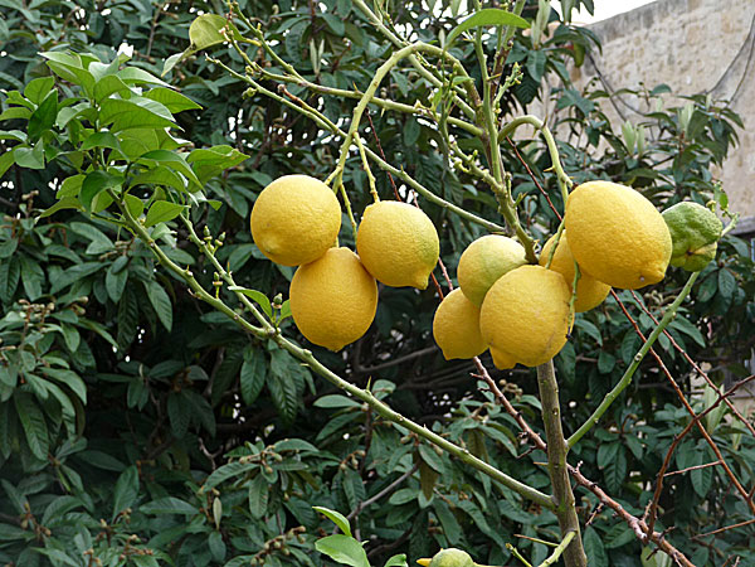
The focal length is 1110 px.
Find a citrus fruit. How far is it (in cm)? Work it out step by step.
Pixel: (617, 234)
Opposite edges: (574, 189), (659, 280)
Size in pixels = √((659 - 574)² + (280 - 189)²) = 125 px
Physical size ≈ 8.9 cm
Depth = focal length × physical size / size in pixels = 1110 × 8.9 / 125 = 79.0 cm
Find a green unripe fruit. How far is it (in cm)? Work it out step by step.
Pixel: (692, 234)
Opposite edges: (688, 202), (697, 271)
Size in pixels = √((697 - 688)² + (271 - 202)²) = 70 px
Physical size ≈ 5.4 cm
Depth = focal length × physical size / size in pixels = 1110 × 5.4 / 70 = 85.6 cm
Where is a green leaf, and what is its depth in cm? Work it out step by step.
Pixel: (486, 20)
Opposite edges: (446, 38), (522, 18)
Size in pixels = √((522 - 446)² + (38 - 18)²) = 79 px
Physical size ≈ 5.9 cm
Depth = focal length × physical size / size in pixels = 1110 × 5.9 / 79 = 82.9 cm
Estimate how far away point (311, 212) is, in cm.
83.1
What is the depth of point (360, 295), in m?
0.878
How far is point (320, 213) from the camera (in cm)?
83.4
